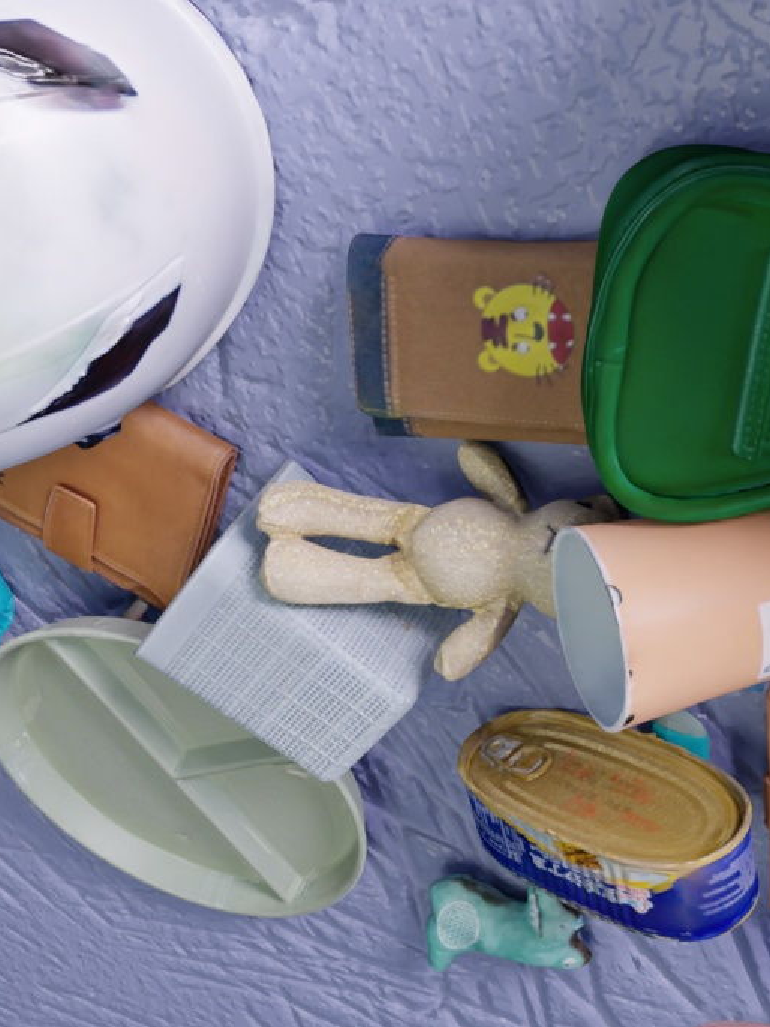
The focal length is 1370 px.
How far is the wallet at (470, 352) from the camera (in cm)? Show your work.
Edge pixels: (350, 335), (586, 335)
Real size ≈ 9.5 cm
Size in the image = 586 - 350 = 236 px
Distance from the camera = focal length × real size / size in the image = 1370 × 9.5 / 236 = 55.1 cm
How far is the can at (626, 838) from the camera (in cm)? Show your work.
Edge pixels: (458, 760), (757, 876)
Real size ≈ 14.5 cm
Size in the image = √((757 - 458)² + (876 - 760)²) = 321 px
Distance from the camera = focal length × real size / size in the image = 1370 × 14.5 / 321 = 61.9 cm
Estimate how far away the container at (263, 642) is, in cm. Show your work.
Edge pixels: (198, 567), (409, 712)
Real size ≈ 11.8 cm
Size in the image = √((409 - 198)² + (712 - 567)²) = 256 px
Distance from the camera = focal length × real size / size in the image = 1370 × 11.8 / 256 = 63.1 cm
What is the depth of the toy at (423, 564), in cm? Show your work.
Edge pixels: (270, 483), (553, 616)
Real size ≈ 13.0 cm
Size in the image = √((553 - 270)² + (616 - 483)²) = 313 px
Distance from the camera = focal length × real size / size in the image = 1370 × 13.0 / 313 = 56.9 cm
